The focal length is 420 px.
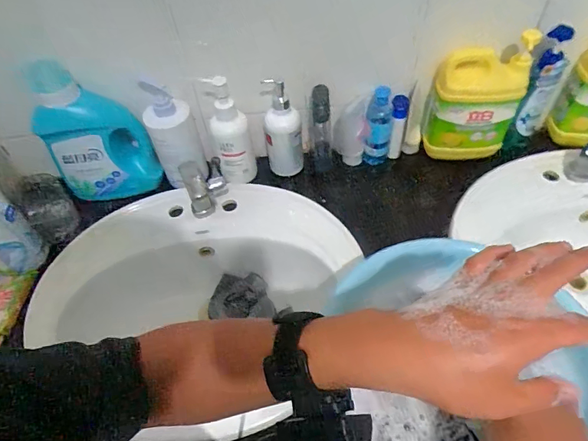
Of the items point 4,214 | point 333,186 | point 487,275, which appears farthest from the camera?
point 333,186

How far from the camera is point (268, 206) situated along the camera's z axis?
2.616ft

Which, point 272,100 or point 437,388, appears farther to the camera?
point 272,100

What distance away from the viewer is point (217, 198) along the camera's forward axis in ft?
2.588

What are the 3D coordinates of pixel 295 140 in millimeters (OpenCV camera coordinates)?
(3, -150, 771)

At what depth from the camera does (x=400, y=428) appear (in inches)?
19.31

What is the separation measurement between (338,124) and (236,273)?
0.346m

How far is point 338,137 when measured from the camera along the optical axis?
801 millimetres

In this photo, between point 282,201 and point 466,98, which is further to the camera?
point 282,201

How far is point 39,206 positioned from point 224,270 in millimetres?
345

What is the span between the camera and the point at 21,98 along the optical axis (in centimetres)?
66.3

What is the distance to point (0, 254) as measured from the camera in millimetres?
672

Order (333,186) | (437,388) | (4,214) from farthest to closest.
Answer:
(333,186), (4,214), (437,388)

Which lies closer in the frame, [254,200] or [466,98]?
[466,98]

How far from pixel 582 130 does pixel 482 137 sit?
20.4 cm

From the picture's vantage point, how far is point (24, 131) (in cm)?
72.7

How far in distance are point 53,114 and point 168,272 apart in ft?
1.077

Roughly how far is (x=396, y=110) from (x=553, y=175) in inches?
12.88

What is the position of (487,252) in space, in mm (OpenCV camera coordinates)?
(148, 24, 319)

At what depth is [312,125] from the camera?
772 mm

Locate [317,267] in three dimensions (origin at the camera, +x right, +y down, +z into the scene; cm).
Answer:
(4.4, 8.9, 78.1)

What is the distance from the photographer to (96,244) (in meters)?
0.731

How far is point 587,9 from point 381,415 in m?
0.744
